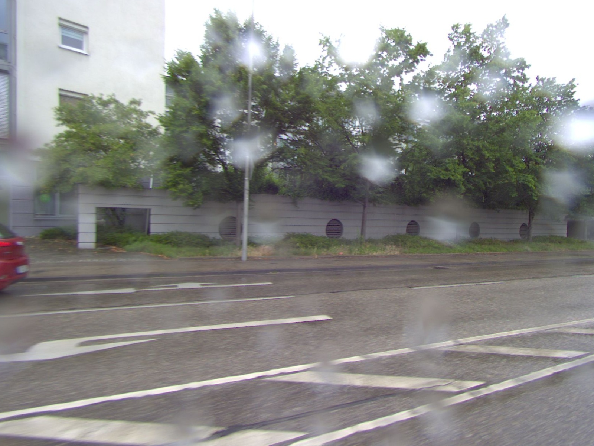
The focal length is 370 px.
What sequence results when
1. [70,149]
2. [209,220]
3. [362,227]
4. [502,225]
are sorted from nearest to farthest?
[70,149], [209,220], [362,227], [502,225]

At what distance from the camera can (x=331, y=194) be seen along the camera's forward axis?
17193 mm

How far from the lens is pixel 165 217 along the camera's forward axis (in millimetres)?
14207

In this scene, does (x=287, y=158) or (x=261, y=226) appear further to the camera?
(x=261, y=226)

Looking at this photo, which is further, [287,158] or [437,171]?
[437,171]

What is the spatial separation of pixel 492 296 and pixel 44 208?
1655 centimetres

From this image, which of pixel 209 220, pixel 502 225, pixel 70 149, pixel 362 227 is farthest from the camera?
pixel 502 225

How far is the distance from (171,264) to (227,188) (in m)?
4.16

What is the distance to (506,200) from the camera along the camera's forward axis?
797 inches

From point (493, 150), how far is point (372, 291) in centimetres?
1219

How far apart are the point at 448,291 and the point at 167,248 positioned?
28.6 feet

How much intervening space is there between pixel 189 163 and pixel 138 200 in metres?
2.71

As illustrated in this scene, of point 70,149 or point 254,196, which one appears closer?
point 70,149

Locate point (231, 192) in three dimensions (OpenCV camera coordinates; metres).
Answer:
(-2.33, -1.06, 13.43)

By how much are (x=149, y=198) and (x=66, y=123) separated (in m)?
4.27

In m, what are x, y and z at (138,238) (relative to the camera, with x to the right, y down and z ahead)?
(-5.53, 0.53, 13.24)

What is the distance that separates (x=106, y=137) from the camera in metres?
13.5

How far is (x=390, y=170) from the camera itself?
61.3 feet

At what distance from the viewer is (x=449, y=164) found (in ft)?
50.3

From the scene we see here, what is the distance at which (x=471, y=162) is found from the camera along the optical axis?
16.1 m

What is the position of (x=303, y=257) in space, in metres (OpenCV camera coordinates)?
(0.23, 1.15, 12.58)

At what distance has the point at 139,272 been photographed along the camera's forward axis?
9.33m

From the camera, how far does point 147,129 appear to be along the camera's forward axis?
13794 mm
